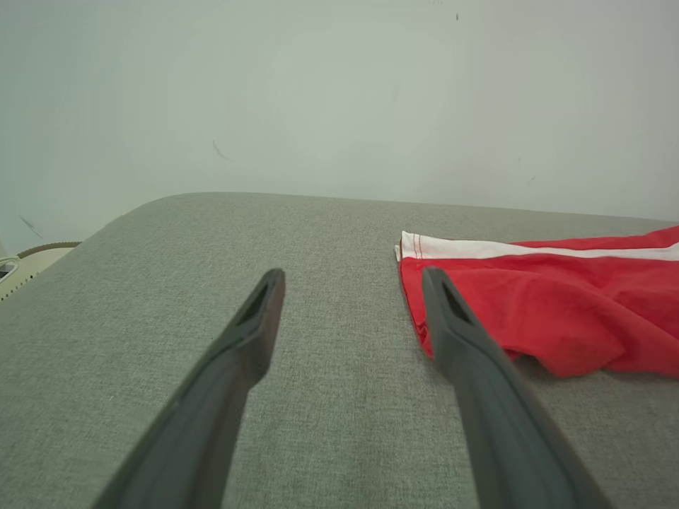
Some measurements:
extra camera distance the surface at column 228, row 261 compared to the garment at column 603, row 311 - 12 cm
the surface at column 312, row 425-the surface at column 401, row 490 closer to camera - The surface at column 401, row 490
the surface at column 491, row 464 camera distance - 6 cm
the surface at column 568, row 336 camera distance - 19 cm
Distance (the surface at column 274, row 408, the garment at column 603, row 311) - 20 cm
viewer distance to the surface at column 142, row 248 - 34 cm
